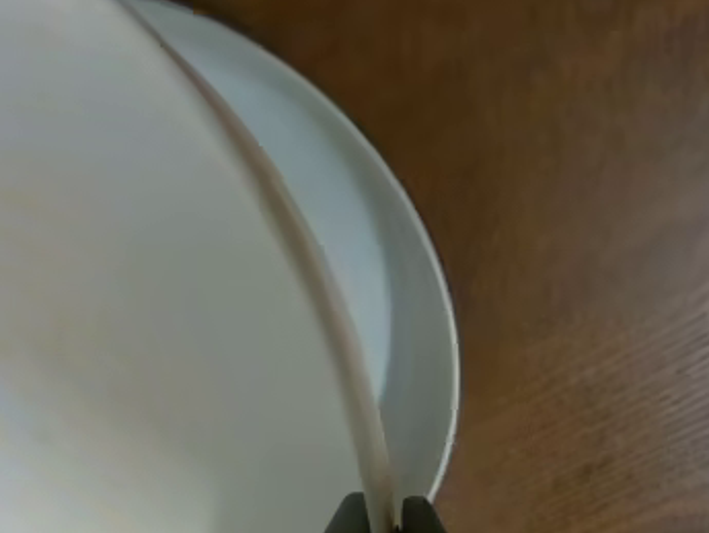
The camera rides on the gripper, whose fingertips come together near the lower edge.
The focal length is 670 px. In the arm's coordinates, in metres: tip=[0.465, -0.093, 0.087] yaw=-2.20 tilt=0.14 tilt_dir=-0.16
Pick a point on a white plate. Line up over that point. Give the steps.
White plate: pixel (342, 184)
Spot straight below the gripper: (408, 308)
Error right in the picture ≈ -0.018 m
Error up in the picture ≈ 0.034 m
Picture right, in the arm's axes = (cos(yaw), sin(yaw)) = (cos(-2.20), sin(-2.20)) = (-0.589, -0.808)
Picture up, in the arm's axes = (-sin(yaw), cos(yaw)) = (0.808, -0.589)
Move = error right × picture right + error up × picture up = -0.018 × (-0.589, -0.808) + 0.034 × (0.808, -0.589) = (0.038, -0.005) m
Target = tip + move = (0.465, -0.093) + (0.038, -0.005) = (0.503, -0.098) m
Length of the move = √(0.038² + (-0.005)²) = 0.038 m
Lined up already (within 0.02 m)? 0.038 ≥ 0.02, so no
